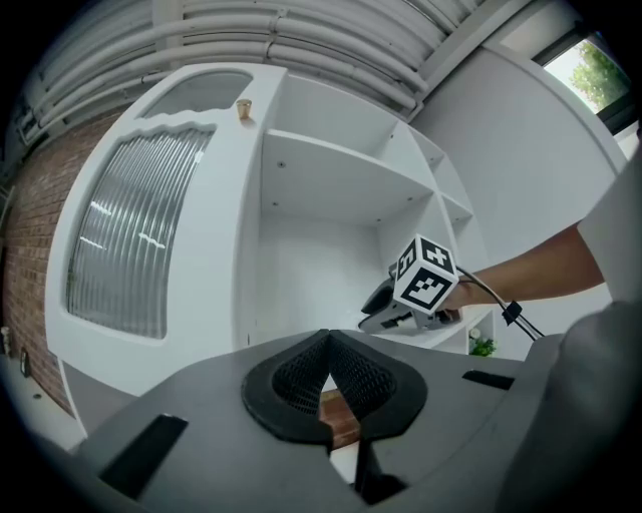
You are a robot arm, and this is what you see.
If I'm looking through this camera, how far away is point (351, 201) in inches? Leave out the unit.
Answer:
14.4
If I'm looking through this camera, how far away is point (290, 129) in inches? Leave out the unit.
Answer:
16.7
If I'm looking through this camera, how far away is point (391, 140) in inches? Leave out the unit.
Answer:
17.3
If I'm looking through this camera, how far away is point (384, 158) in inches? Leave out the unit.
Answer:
19.0
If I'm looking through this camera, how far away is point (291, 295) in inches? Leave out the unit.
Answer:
14.3
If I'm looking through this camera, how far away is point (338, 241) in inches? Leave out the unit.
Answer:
17.9
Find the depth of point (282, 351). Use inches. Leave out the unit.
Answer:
2.9
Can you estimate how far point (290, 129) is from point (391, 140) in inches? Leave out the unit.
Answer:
13.9
